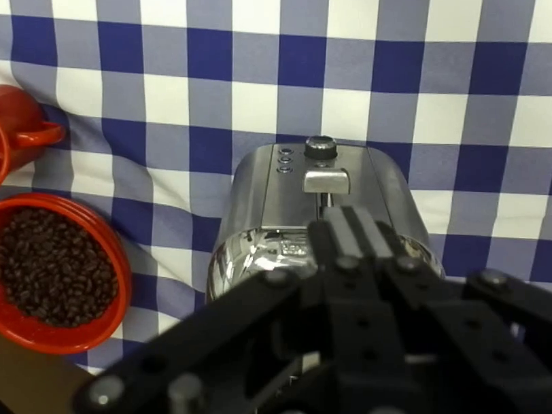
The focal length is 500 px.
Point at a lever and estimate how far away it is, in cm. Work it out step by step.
Position in the image: (325, 180)
Edge pixels: (304, 182), (349, 182)
Size in the image = 349 − 304 = 45 px
True size ≈ 2.7 cm
Distance = focal length × true size ÷ size in the image = 500 × 2.7 ÷ 45 = 30.0 cm
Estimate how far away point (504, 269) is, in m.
0.467
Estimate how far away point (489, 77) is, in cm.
41.4
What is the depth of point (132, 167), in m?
0.482
